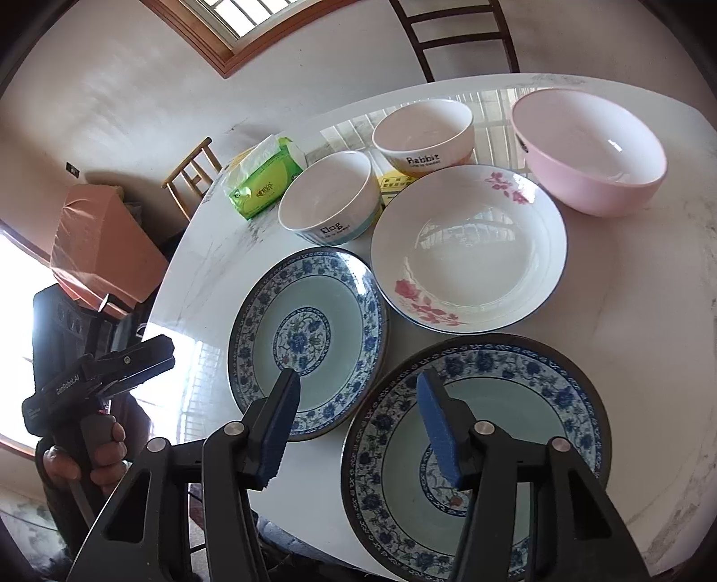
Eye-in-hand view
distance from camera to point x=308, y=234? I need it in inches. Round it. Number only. 10
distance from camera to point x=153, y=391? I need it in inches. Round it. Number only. 16
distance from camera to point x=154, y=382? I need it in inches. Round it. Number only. 16
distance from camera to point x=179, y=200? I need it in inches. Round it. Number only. 48
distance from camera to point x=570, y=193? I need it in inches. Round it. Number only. 6
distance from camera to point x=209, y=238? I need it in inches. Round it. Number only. 20
